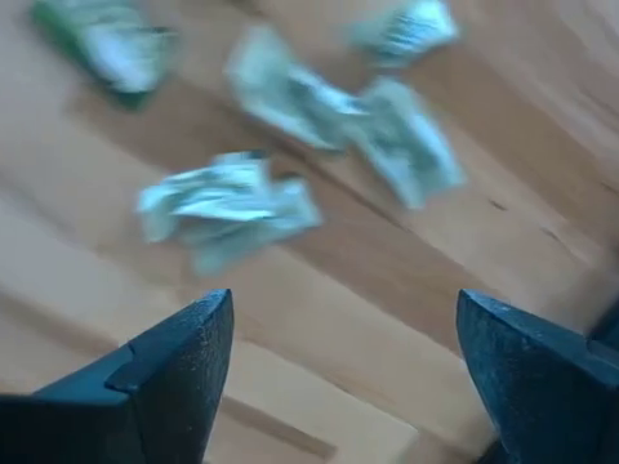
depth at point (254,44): 17.4 centimetres
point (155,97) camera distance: 18.1 centimetres
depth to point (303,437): 24.6 centimetres
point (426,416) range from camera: 25.6 centimetres
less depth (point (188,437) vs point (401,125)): point (188,437)
